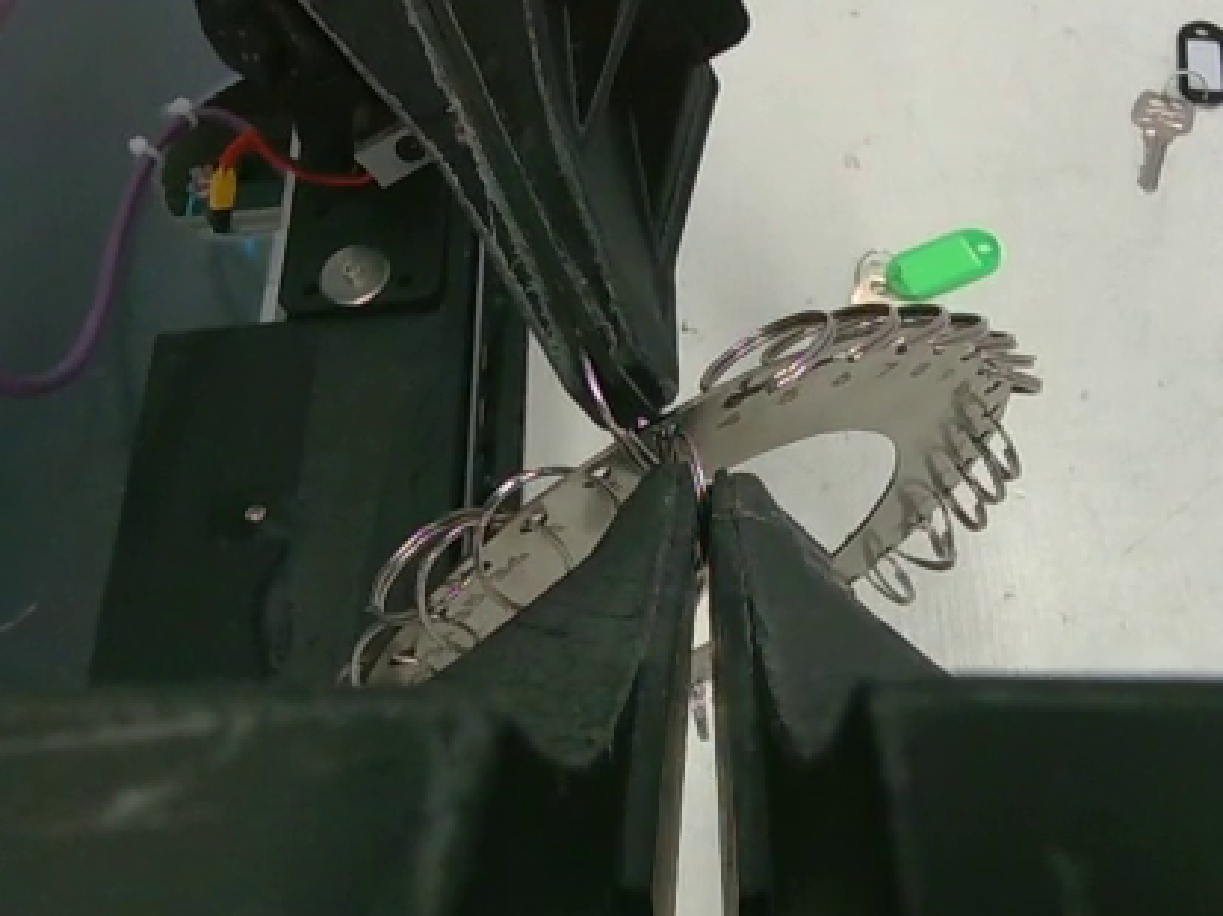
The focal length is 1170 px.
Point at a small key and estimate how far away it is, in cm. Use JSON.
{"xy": [1162, 119], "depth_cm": 49.2}
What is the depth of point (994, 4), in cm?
53.3
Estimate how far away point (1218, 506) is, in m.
0.410
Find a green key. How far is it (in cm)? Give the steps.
Location: (964, 255)
Edge pixels: (888, 286), (998, 244)
Apparent span = √((998 - 888)² + (286 - 244)²) = 118 px
Real span ≈ 4.8 cm
Distance = focal length · real span / apparent span = 1170 · 4.8 / 118 = 47.6 cm
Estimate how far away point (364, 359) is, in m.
0.471
